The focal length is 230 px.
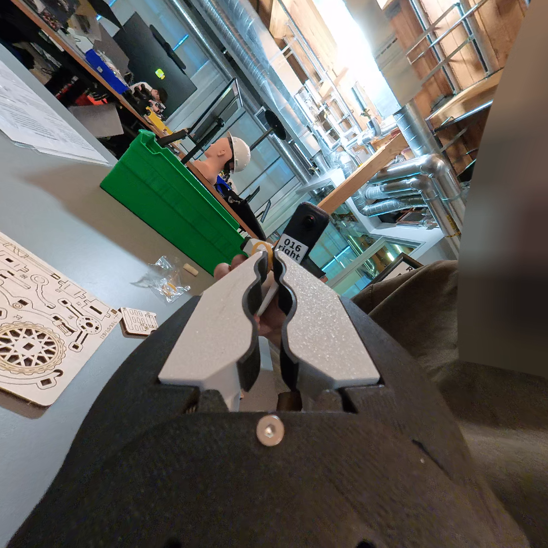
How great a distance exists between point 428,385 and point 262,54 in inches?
211.25

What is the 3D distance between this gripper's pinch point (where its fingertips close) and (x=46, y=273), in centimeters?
16.4

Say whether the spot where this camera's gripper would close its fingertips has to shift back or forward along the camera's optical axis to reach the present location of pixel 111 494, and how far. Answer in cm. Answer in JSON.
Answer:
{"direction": "back", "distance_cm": 11.1}

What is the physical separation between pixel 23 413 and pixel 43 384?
15 mm

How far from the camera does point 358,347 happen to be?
73 millimetres

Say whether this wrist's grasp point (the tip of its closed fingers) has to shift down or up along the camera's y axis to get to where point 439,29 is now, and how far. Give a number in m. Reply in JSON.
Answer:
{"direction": "up", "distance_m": 2.397}

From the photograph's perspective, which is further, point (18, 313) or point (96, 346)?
point (96, 346)

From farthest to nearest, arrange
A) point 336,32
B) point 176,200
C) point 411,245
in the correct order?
point 411,245 > point 336,32 > point 176,200

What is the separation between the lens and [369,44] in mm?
2006

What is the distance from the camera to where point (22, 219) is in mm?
185

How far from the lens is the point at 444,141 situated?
2690mm

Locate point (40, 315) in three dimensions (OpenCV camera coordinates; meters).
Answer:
(-0.143, 0.026, 0.141)

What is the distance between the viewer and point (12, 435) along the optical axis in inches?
3.85

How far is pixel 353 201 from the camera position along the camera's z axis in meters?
4.259

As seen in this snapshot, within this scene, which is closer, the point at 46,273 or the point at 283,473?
the point at 283,473

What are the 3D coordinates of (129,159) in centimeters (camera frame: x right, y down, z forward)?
(-20.9, -16.6, 33.2)

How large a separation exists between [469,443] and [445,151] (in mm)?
3637

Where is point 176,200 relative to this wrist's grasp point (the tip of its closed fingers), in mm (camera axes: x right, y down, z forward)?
(-160, -107, 225)

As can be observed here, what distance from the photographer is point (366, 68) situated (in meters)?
2.168

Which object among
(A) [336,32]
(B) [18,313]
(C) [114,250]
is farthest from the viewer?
(A) [336,32]

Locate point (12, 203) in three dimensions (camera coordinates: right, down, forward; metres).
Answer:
(-0.213, -0.058, 0.187)

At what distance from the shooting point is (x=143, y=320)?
0.211 meters

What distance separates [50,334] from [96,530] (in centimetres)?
14.5

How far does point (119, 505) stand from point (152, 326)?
194mm

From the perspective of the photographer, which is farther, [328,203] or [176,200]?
[328,203]

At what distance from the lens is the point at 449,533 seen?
3.8 cm

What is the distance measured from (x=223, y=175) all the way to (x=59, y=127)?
2242 mm
